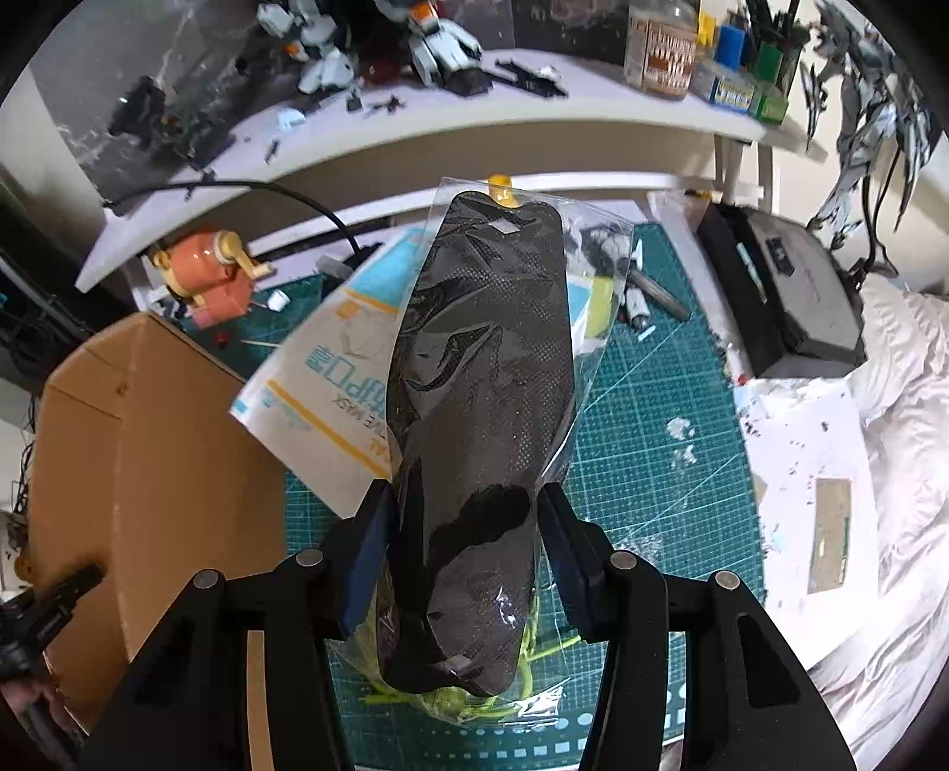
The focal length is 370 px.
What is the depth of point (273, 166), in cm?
19.3
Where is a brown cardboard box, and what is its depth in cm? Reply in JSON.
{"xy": [172, 493], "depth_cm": 13.4}
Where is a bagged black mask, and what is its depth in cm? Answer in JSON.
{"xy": [479, 397], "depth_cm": 11.6}
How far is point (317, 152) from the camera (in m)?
0.19
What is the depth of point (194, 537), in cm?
14.4
